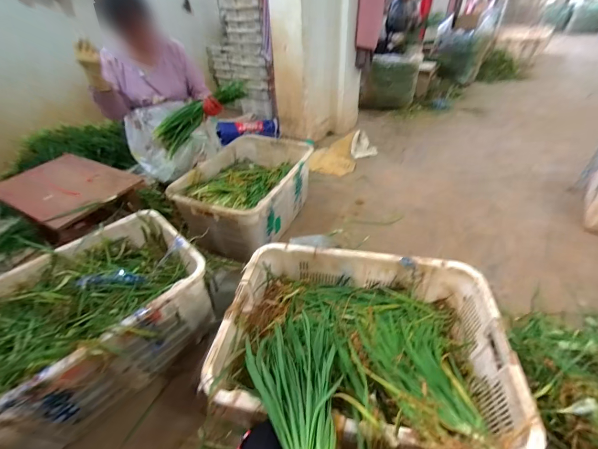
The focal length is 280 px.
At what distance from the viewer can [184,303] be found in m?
0.937

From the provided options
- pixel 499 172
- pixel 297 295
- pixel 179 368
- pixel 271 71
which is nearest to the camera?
pixel 297 295

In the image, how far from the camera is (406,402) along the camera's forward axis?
22.54 inches

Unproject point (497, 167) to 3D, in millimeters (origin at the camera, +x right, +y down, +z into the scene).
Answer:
(1446, -412, 2029)

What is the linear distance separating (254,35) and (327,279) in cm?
239.4

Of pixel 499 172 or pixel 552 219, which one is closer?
pixel 552 219

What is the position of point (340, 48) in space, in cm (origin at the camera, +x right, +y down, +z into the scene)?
(31.1, -132.9, 210.1)

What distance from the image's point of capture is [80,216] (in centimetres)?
128.7

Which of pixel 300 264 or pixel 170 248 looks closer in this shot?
pixel 300 264

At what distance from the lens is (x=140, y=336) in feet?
2.773

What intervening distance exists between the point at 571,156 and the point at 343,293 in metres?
2.300

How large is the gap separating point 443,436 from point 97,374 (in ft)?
2.895

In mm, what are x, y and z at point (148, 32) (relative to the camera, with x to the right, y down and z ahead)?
(-788, -1003, 1459)

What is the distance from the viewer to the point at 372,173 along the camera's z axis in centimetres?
195.5

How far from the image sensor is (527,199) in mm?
1643

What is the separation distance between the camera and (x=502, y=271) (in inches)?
48.34

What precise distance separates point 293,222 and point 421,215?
2.407ft

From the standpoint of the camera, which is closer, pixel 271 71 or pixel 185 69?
pixel 185 69

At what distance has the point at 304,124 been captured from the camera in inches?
89.19

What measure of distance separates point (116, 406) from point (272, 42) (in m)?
2.313

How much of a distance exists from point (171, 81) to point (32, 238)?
1297 mm

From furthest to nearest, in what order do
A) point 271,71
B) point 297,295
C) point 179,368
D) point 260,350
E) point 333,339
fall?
point 271,71 > point 179,368 > point 297,295 > point 333,339 > point 260,350

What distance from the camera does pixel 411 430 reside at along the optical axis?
52.2 centimetres
